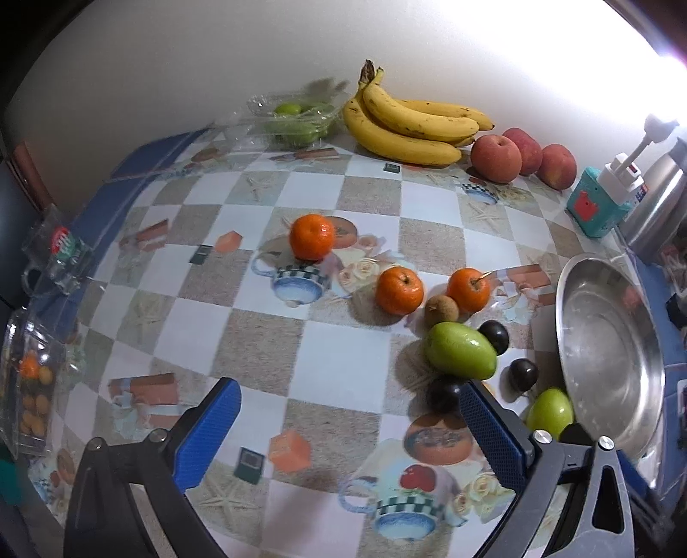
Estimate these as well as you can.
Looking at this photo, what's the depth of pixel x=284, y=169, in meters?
about 0.296 meters
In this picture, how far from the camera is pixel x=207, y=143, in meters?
about 0.364 meters
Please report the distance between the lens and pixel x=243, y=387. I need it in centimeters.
about 17.8 centimeters
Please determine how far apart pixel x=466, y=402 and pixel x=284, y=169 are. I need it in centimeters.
about 31.7 centimeters
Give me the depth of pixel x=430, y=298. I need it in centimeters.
about 19.5 centimeters
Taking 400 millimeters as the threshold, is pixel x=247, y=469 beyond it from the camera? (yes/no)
no
